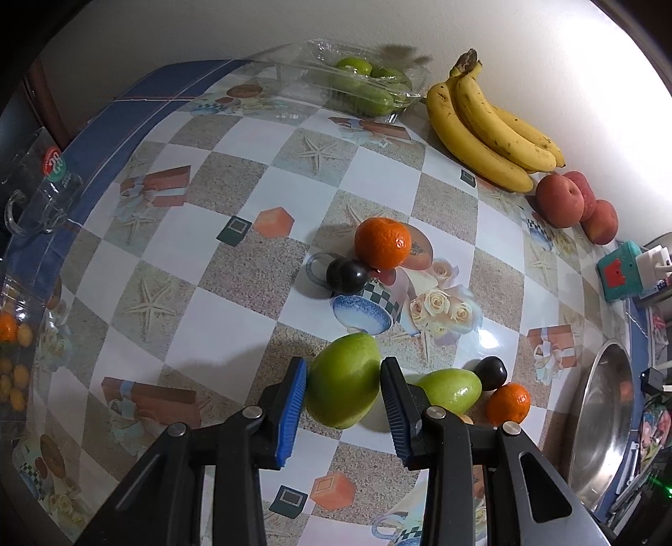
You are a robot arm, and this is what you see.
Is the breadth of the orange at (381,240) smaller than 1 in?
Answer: No.
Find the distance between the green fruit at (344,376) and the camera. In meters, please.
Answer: 0.11 m.
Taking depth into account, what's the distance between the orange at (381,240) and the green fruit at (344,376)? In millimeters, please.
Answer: 94 mm.
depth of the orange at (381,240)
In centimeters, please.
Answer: 16 cm.
